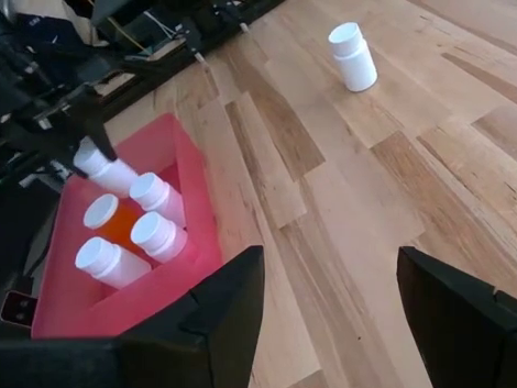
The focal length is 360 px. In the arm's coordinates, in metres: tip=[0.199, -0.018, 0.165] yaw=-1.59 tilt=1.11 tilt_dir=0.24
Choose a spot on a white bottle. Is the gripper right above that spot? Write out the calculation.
White bottle: pixel (113, 265)
Going straight down, the gripper lands at: (441, 381)
Offset right in the picture ≈ -0.288 m
Offset up in the picture ≈ 0.123 m
Picture right, in the arm's axes = (cos(yaw), sin(yaw)) = (cos(-1.59), sin(-1.59)) = (-0.019, -1.000)
Picture up, in the arm's axes = (-sin(yaw), cos(yaw)) = (1.000, -0.019)
Move = offset right * picture right + offset up * picture up = -0.288 * (-0.019, -1.000) + 0.123 * (1.000, -0.019) = (0.128, 0.286) m
Goal = tip + move = (0.199, -0.018) + (0.128, 0.286) = (0.327, 0.268) m
Length of the move = sqrt(0.128^2 + 0.286^2) = 0.313 m
Lined up (within 0.02 m)? 0.313 >= 0.02, so no
